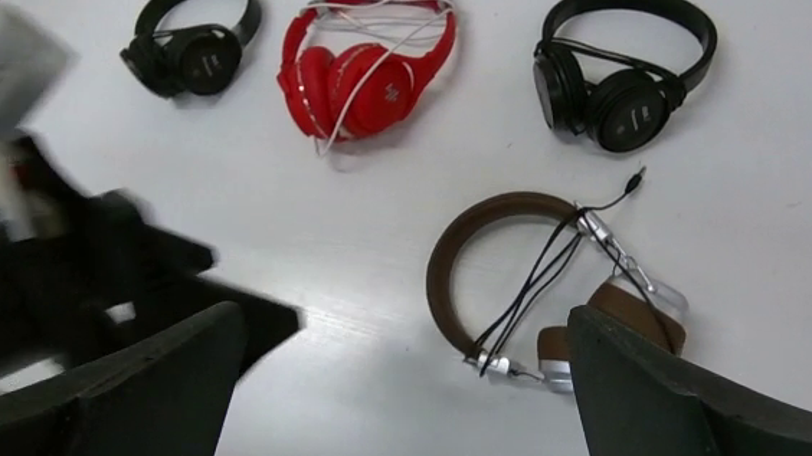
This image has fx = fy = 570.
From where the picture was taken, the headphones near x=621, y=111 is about 45.4 cm away.
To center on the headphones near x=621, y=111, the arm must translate right.
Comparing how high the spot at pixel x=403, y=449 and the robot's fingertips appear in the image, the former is lower.
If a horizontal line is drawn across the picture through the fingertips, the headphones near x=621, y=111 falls above it.
